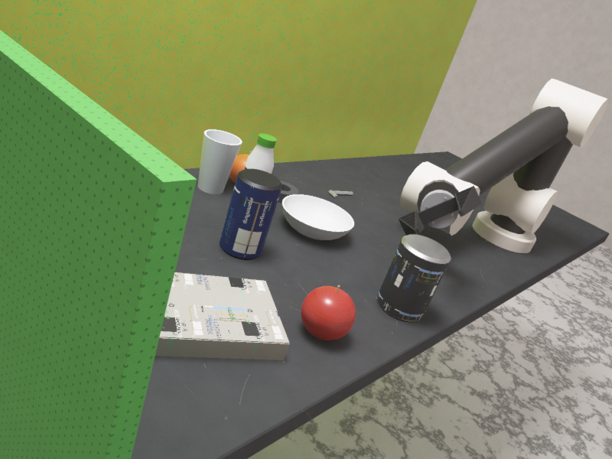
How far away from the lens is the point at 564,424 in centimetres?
184.7

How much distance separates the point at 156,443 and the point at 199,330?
13.9 centimetres

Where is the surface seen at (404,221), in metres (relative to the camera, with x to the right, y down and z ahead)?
(0.160, -0.013, 0.888)

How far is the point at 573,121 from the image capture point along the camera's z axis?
1.064 m

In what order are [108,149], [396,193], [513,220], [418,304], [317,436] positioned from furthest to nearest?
[317,436], [396,193], [513,220], [418,304], [108,149]

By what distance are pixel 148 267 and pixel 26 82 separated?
0.161 meters

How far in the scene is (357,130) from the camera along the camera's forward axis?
160.9cm

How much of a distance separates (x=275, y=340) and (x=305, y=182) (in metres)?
0.594

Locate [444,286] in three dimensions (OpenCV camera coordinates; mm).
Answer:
(235, 97, 931)

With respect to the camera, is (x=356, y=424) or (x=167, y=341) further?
(x=356, y=424)

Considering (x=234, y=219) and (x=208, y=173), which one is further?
(x=208, y=173)

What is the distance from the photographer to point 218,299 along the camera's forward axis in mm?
657

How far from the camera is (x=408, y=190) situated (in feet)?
3.413

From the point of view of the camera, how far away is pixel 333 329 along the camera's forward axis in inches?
26.01

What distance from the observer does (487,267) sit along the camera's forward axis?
41.79 inches

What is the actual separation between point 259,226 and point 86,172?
1.553 ft

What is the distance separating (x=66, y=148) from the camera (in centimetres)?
32.5

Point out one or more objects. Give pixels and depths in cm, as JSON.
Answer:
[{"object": "bowl", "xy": [317, 217], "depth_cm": 100.1}, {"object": "cup", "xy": [217, 160], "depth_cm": 93.9}, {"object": "book", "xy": [221, 320], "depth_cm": 62.3}, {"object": "can", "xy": [413, 278], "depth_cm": 75.6}]
